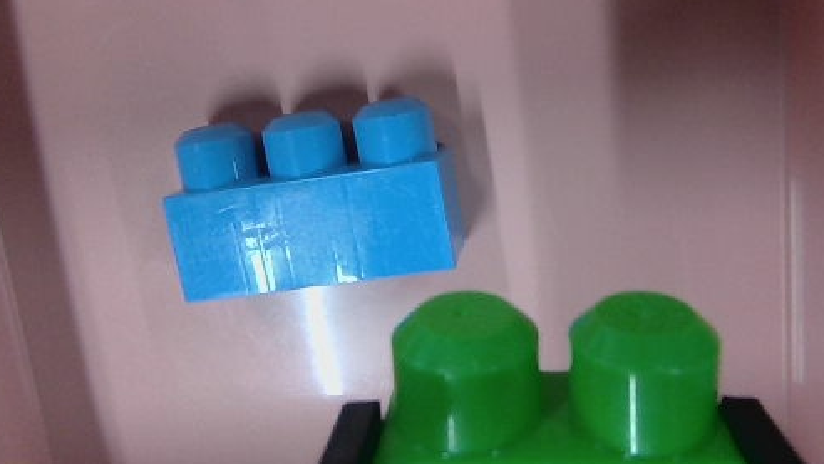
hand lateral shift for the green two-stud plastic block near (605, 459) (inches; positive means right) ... 0.3
